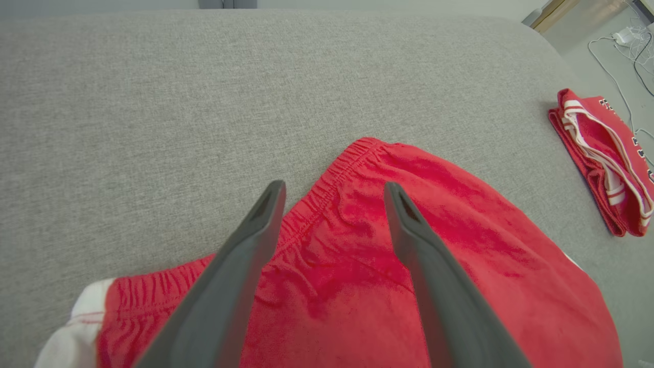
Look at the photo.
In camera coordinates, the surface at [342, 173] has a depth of 0.169 m.
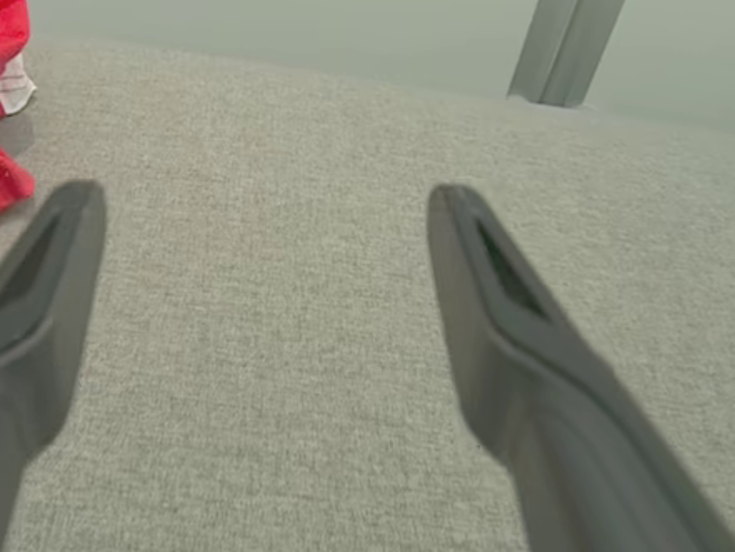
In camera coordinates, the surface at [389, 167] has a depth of 0.370 m.
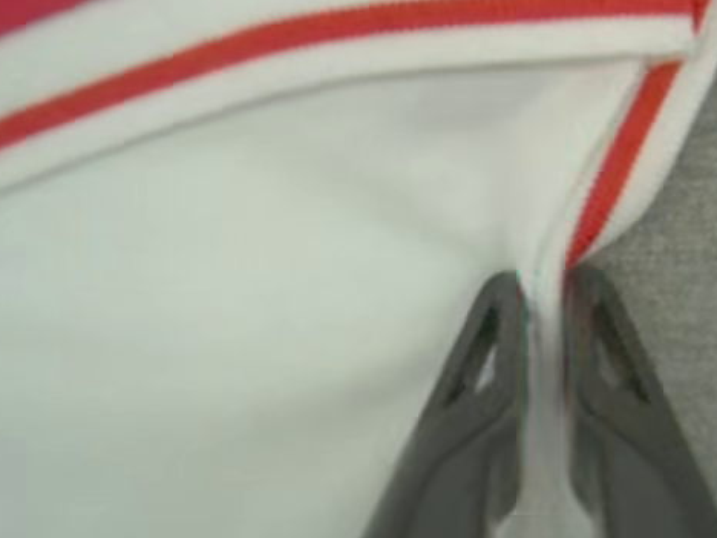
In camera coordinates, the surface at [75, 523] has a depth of 0.110 m.
